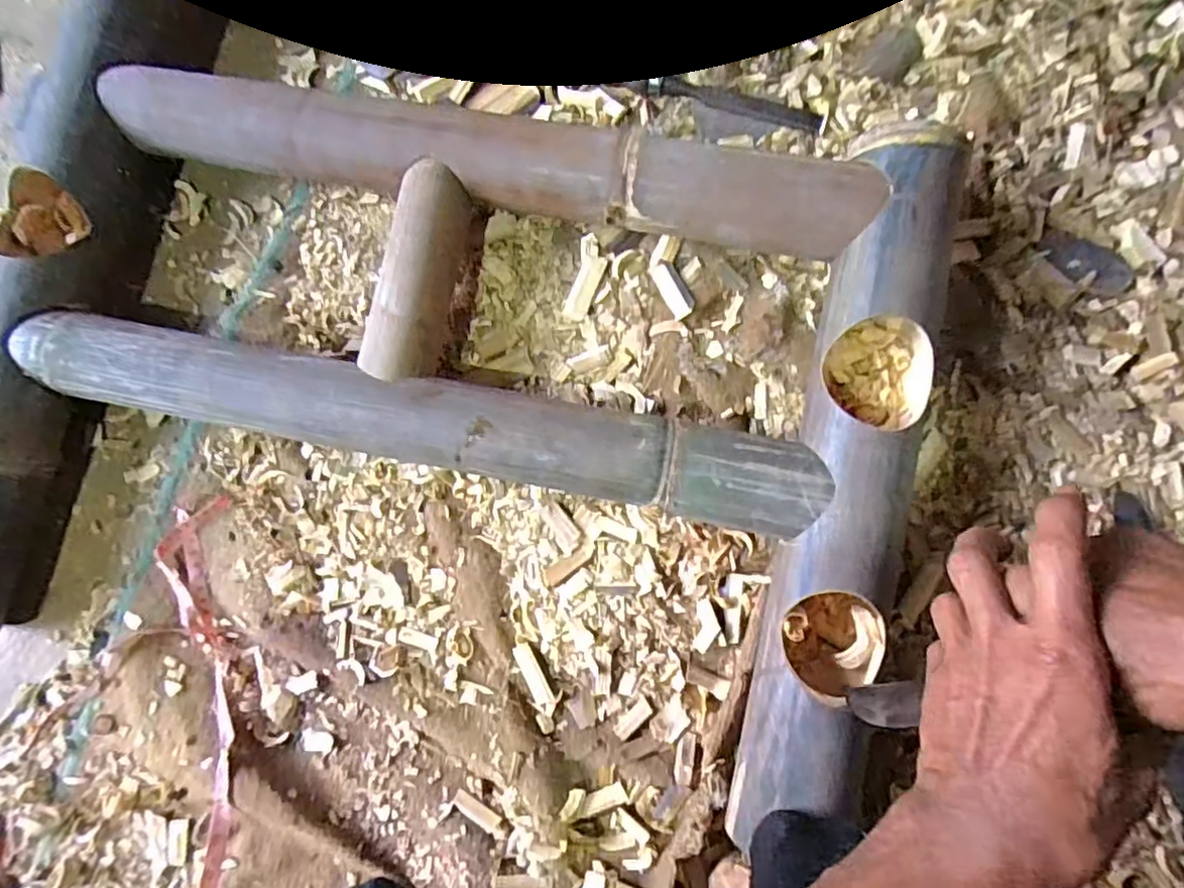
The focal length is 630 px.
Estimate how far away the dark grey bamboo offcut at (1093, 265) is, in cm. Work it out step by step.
Edges: (1044, 235), (1129, 288)
Physical size ≈ 7.7 cm
Size in pixels = √((1129 − 1044)² + (288 − 235)²) = 100 px
Depth = focal length × physical size ÷ size in pixels = 630 × 7.7 ÷ 100 = 48.5 cm
